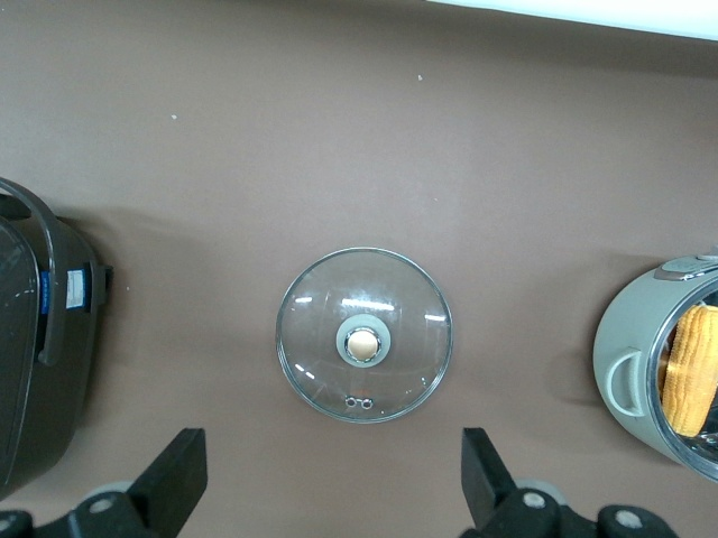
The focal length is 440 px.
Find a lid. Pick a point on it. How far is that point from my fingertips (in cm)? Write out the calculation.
Where the fingertips would meet: at (335, 438), depth ≈ 16.4 cm
Lid: at (319, 336), depth ≈ 59.5 cm
Forward = object depth − fingertip depth = 59.5 − 16.4 = 43.1 cm
Right of the fingertips ≈ -4.9 cm
Down from the fingertips ≈ 2.3 cm
Distance = √(forward² + right² + down²) = √(43.1² + (-4.9)² + 2.3²) = 43.4 cm
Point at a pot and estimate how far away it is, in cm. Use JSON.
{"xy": [628, 376], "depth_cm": 49.1}
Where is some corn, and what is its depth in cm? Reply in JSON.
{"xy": [690, 370], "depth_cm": 50.8}
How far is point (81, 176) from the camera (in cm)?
59.3
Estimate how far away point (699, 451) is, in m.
0.490
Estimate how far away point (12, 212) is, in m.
0.474
